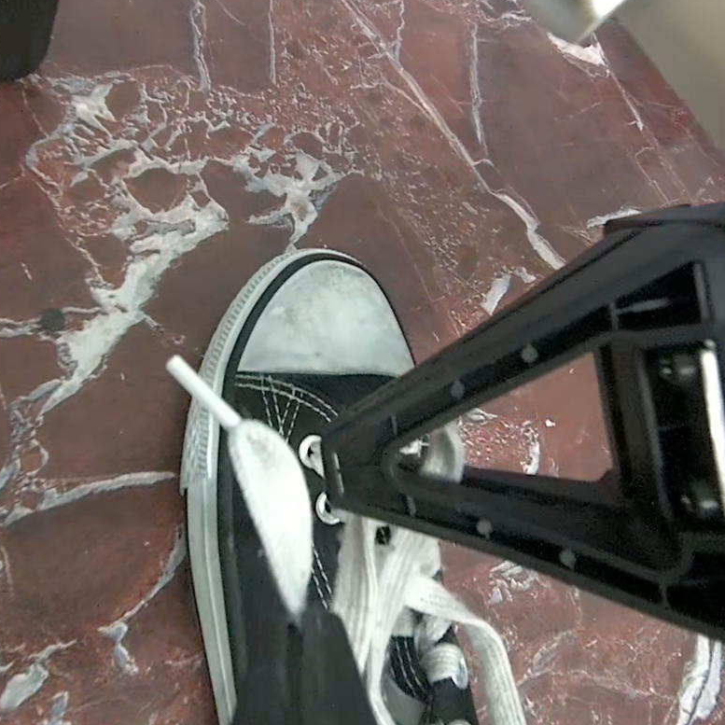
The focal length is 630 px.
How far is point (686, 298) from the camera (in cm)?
10.2
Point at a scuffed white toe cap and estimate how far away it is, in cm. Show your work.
Position in the image: (327, 326)
Opposite edges: (324, 372), (327, 259)
Size in the image = sqrt((327 - 324)^2 + (372 - 259)^2) = 113 px
Physical size: about 4.2 cm
Depth = focal length * physical size / size in the image = 630 * 4.2 / 113 = 23.4 cm
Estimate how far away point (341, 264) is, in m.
0.240
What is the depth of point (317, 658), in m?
0.081
